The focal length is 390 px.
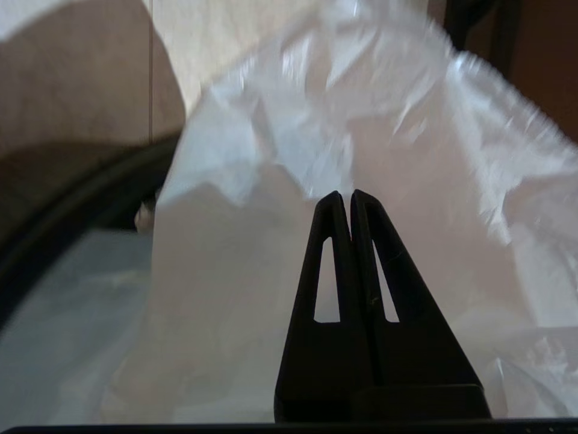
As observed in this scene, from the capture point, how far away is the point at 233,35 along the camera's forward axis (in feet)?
1.46

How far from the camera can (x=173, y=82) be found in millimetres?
413

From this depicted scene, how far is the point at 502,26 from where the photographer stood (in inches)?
33.32

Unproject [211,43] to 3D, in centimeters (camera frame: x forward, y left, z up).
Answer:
(43.0, 8.3, 18.7)

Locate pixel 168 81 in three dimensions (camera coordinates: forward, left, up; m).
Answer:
(0.410, 0.122, 0.138)

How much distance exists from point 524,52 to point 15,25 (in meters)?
0.90

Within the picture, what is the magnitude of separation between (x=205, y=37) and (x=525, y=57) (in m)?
0.74

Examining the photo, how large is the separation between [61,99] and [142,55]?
0.09m

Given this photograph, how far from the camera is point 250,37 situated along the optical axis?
0.46 m

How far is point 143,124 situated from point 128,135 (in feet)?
0.07

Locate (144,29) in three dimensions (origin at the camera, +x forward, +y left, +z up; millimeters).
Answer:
(383, 137, 179)

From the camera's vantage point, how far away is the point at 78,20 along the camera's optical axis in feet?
1.14

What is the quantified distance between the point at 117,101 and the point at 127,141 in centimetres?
3.8

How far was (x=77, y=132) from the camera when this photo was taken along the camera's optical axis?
0.36m

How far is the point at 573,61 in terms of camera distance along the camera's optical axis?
0.76m

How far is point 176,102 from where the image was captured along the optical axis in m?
0.42

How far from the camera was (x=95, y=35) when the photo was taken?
0.36m

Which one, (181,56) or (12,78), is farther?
(181,56)

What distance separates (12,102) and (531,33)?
93.1 cm
